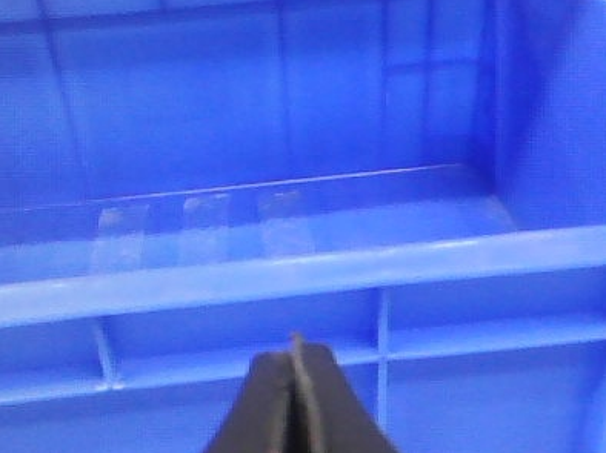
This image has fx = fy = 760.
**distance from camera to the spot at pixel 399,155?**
20 in

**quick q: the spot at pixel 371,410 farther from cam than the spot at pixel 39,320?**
Yes

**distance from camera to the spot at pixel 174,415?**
8 in

